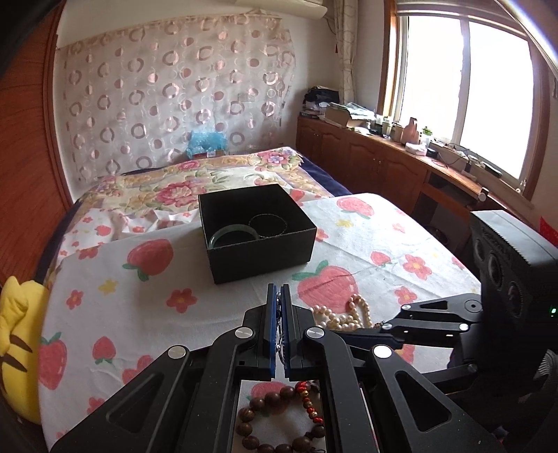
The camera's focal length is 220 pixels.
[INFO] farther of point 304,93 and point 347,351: point 304,93
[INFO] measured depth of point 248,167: 1.27 m
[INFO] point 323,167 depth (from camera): 1.95 m
